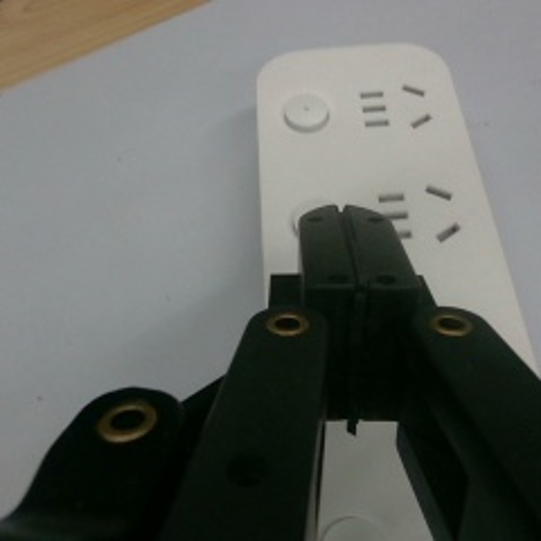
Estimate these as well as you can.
If you stood where the camera is, facing the same way, which way, left or right, would you turn your head to look straight at the power strip? -> right
In a 1x2 grid whose cells are indexed by increasing x, which cell contains the power strip, column 0 or column 1? -> column 1
